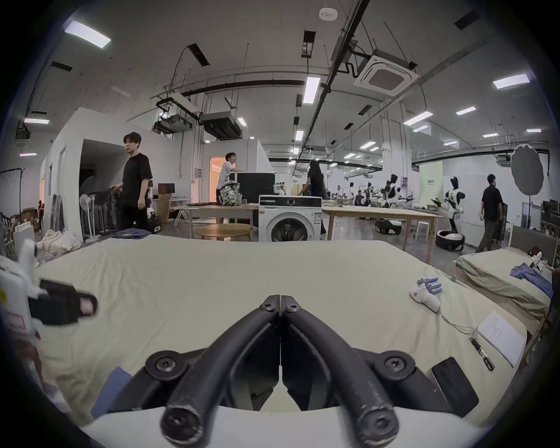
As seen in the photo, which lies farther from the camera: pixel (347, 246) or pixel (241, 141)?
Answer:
pixel (241, 141)
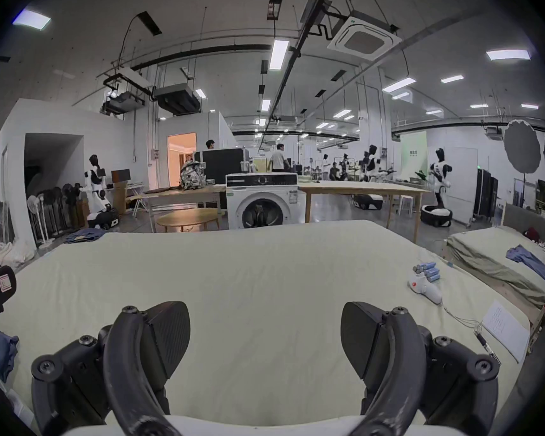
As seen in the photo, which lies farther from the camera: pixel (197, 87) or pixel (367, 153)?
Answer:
pixel (197, 87)
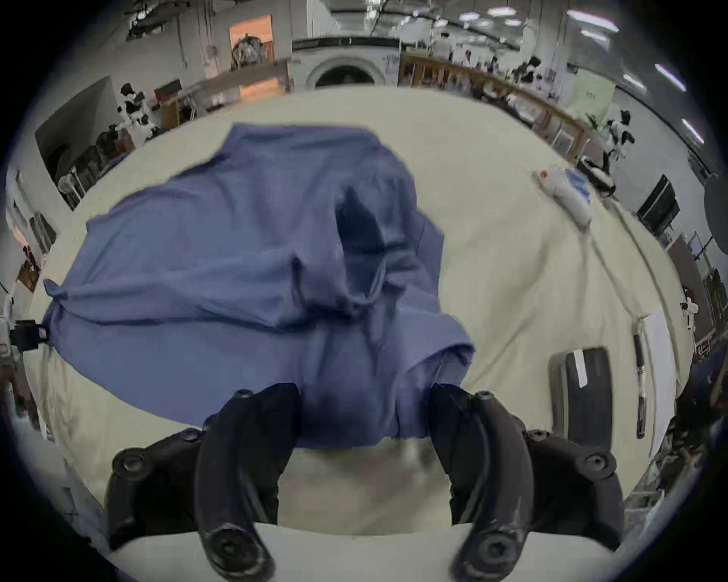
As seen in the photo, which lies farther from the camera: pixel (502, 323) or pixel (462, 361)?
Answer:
pixel (462, 361)
